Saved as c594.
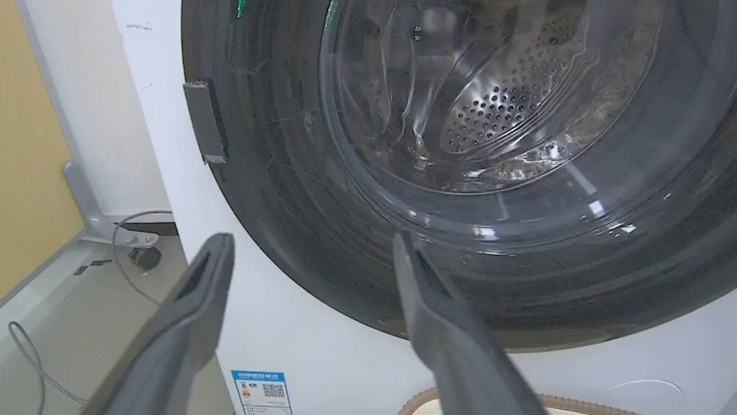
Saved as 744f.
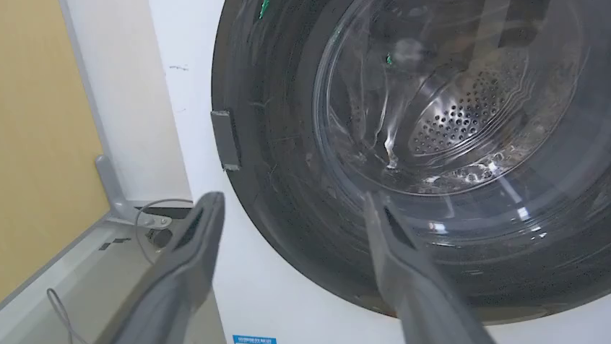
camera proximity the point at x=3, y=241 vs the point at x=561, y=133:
The point at x=561, y=133.
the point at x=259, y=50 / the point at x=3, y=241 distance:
775 mm.
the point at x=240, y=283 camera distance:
476 mm.
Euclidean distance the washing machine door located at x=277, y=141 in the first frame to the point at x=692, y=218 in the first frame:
336 mm.
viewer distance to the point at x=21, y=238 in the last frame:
771 mm.
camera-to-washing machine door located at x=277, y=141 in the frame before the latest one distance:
319 mm.
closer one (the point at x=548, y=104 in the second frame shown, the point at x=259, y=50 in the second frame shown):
The point at x=259, y=50 in the second frame shown.
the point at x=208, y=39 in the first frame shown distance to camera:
269 mm.
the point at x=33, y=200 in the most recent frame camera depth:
799 mm.
